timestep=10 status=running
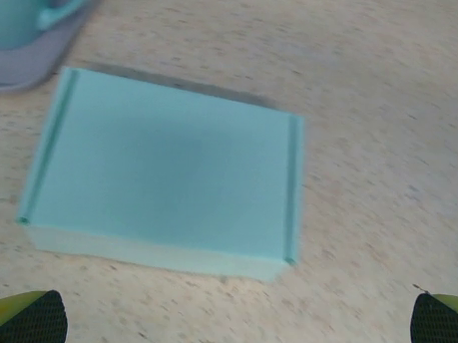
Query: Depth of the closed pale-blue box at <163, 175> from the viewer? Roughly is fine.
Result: That's 22 cm.
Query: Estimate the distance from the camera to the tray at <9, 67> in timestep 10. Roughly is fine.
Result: 27 cm, roughly.
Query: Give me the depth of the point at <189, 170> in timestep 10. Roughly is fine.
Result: 23 cm or so.
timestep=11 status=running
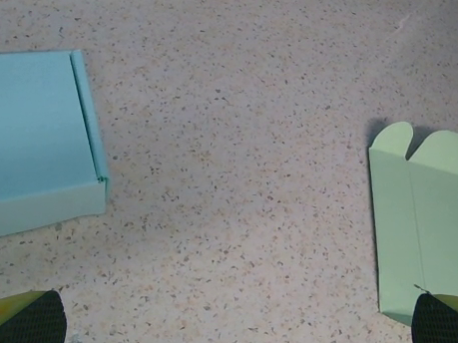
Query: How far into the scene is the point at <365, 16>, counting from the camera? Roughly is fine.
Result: About 46 cm from the camera.
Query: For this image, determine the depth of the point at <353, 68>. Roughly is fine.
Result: It's 41 cm away.
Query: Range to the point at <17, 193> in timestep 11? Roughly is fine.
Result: Around 21 cm.
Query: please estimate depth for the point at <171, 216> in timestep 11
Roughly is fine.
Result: Estimated at 28 cm.
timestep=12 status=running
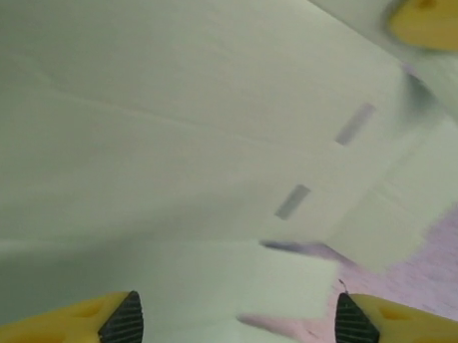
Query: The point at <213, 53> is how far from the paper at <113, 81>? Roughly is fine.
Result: approx 3 cm
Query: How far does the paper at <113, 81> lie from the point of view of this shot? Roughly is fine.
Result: It's about 10 cm away.
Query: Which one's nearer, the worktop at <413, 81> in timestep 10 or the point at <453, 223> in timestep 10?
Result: The closer one is the point at <453, 223> in timestep 10.
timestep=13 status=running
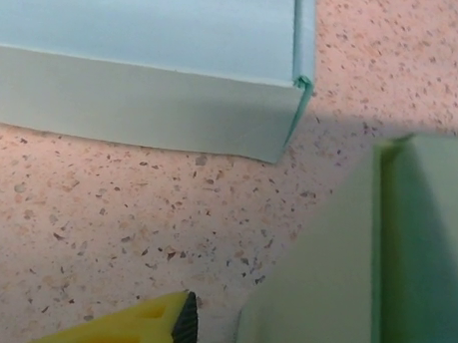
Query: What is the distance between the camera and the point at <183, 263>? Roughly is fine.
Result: 13 cm, roughly.
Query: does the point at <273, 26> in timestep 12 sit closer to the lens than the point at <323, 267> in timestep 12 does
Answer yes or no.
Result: yes
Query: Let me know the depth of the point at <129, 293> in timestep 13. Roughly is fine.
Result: Somewhere near 13 cm.
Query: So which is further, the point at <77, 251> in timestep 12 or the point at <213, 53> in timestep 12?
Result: It would be the point at <77, 251> in timestep 12.
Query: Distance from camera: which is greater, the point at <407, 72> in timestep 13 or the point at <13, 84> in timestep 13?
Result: The farther one is the point at <407, 72> in timestep 13.
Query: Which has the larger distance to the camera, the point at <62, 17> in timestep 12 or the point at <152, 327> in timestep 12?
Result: My answer is the point at <152, 327> in timestep 12.
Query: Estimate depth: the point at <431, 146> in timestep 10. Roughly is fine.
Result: Depth: 33 cm.
